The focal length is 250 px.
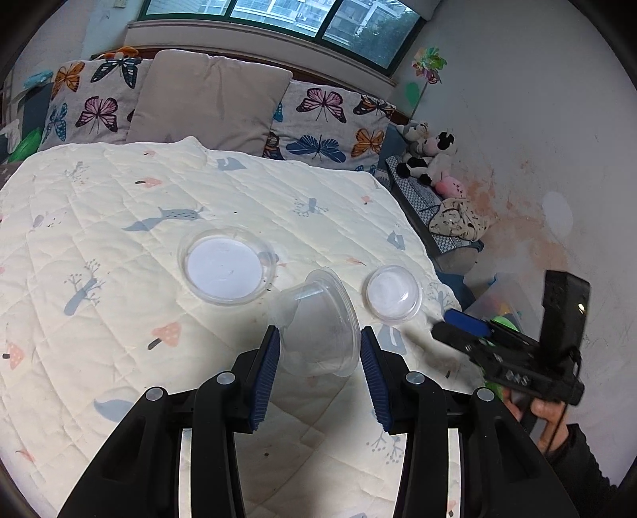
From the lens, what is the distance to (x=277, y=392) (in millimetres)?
174

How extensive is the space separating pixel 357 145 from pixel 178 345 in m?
1.086

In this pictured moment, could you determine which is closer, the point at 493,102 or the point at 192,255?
the point at 192,255

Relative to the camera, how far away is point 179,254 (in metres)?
0.213

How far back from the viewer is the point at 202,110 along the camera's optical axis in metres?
0.691

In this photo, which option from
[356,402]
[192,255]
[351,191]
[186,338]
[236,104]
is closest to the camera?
[186,338]

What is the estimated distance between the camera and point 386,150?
1.187 meters

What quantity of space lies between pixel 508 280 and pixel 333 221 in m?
0.920

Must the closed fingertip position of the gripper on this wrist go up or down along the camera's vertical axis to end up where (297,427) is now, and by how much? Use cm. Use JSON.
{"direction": "down", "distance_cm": 8.6}

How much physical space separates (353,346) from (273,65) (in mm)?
1621

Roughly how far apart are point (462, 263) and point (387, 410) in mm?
1128

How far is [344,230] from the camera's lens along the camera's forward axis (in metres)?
0.346

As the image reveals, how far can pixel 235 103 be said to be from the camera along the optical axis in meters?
0.727

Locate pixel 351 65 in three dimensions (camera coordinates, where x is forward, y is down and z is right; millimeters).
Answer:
(1309, -1506, 251)

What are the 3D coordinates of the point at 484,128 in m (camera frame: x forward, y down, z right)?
(0.902, -0.748, 0.878)

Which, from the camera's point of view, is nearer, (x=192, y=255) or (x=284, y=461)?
(x=284, y=461)

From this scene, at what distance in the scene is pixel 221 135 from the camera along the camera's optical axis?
77.3 centimetres

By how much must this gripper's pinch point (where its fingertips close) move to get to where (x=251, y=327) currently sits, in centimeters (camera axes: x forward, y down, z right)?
(7.0, 1.3, -5.7)

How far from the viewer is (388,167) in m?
1.235

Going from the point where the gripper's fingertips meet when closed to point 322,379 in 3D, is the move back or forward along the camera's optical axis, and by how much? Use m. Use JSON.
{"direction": "forward", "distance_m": 0.065}

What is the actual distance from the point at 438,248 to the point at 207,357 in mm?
1021

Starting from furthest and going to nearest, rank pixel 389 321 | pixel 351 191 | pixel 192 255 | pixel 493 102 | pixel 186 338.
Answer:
pixel 493 102
pixel 351 191
pixel 389 321
pixel 192 255
pixel 186 338

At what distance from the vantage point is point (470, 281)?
41.21 inches

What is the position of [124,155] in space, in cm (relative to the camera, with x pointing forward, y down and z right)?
(26.1, -17.9, -29.9)

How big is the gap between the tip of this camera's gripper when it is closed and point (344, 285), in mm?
151

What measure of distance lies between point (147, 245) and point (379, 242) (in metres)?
0.309

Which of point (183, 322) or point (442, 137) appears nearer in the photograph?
point (183, 322)
